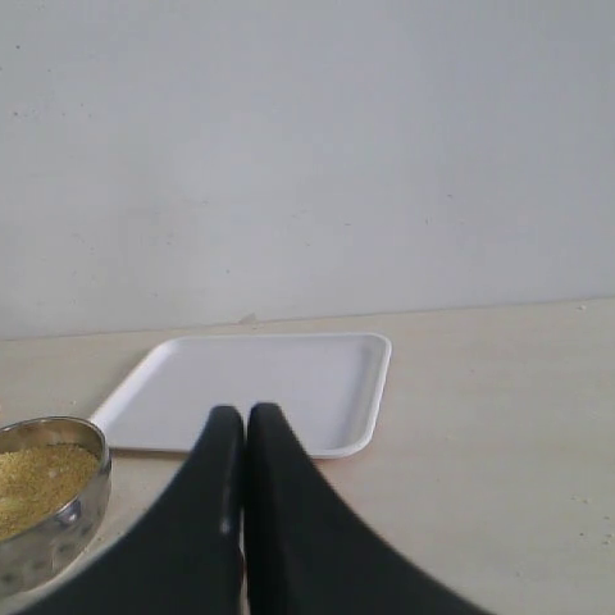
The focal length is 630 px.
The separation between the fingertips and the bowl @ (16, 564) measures 0.322 m.
